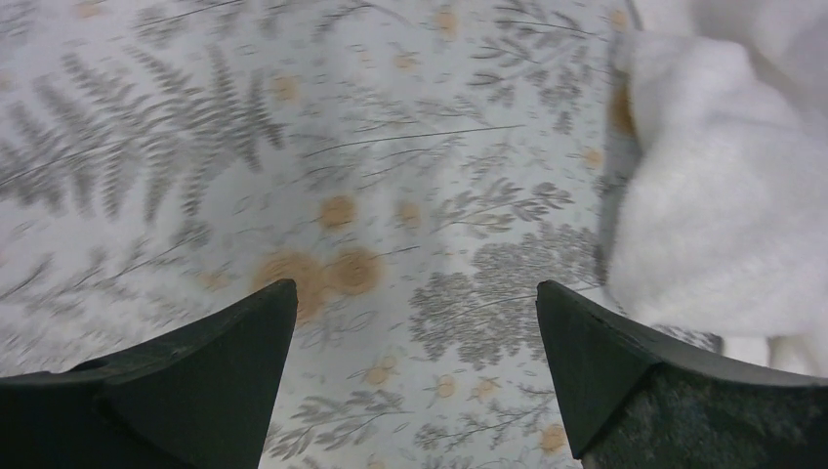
> How far should the end effector advance along its axis to be level with the towel at 720,263?
7.3 cm.
> how far left or right do the fingers have to go to be in line with the towel at 720,263
Right: 18.8 cm.
